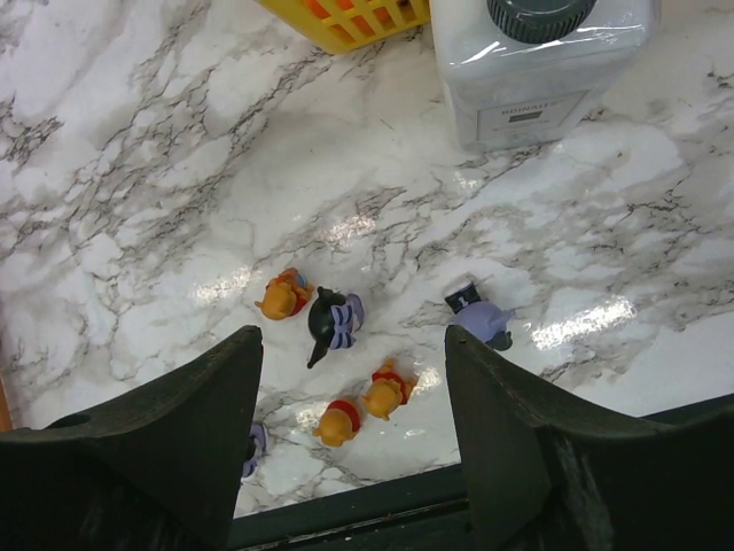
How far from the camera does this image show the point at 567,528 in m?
0.06

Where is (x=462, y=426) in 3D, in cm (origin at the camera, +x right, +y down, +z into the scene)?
(2.5, 4.0, 12.1)

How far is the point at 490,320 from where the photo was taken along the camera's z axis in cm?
29.0

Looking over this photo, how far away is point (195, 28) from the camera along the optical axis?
0.35m

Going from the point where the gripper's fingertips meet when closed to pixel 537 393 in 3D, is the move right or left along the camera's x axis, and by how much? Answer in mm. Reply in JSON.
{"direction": "right", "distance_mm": 39}

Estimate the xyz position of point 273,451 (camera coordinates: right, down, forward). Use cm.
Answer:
(-8.1, 14.5, 37.5)

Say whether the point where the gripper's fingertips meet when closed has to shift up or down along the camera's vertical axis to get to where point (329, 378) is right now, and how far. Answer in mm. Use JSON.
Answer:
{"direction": "down", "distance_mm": 60}

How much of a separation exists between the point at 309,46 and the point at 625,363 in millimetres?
323

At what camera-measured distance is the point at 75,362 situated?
0.41 metres

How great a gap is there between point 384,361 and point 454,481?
0.353 ft

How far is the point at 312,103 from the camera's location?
34.0 centimetres

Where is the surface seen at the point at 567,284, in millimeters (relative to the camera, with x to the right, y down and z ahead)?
(137, 4, 312)

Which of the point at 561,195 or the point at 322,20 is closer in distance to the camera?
the point at 322,20

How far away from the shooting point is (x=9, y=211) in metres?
0.41

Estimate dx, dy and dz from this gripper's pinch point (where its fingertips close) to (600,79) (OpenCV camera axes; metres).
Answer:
(0.099, -0.099, 0.030)

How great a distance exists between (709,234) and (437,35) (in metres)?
0.24

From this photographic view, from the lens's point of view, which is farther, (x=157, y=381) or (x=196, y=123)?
(x=196, y=123)

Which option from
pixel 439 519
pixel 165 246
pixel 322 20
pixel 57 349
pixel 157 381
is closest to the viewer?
pixel 157 381

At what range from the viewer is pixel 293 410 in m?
0.37

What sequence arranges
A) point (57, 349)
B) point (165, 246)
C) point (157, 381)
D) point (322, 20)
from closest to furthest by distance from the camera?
point (157, 381), point (322, 20), point (165, 246), point (57, 349)

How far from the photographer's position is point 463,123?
228 mm

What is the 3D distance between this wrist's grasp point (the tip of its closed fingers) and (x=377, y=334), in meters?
0.20

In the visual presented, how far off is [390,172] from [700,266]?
21.7 cm

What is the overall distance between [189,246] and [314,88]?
16.3cm

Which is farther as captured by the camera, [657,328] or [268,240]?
[268,240]

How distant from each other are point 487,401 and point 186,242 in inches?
13.26

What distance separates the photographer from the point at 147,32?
1.195ft
